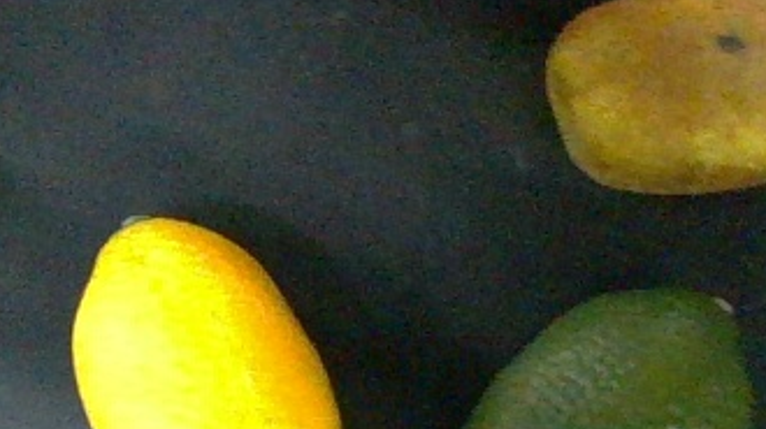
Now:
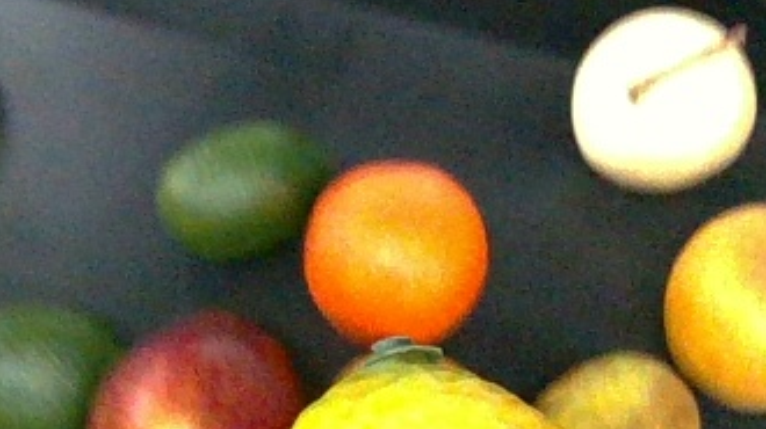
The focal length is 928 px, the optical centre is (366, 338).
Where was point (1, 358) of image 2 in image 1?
out of view
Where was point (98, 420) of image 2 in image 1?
out of view
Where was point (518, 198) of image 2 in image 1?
out of view
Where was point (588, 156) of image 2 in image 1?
out of view
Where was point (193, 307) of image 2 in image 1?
out of view
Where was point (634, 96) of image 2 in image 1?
out of view
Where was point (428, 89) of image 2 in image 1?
out of view
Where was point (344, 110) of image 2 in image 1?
out of view
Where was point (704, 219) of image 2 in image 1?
out of view
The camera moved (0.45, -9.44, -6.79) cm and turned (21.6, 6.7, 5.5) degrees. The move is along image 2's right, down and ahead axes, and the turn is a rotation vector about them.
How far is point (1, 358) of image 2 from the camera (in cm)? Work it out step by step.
Match in image 1: out of view, so can't triangulate
Depth ≈ 34.7 cm
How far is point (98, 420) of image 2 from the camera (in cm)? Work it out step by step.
Match in image 1: out of view, so can't triangulate
Depth ≈ 32.5 cm
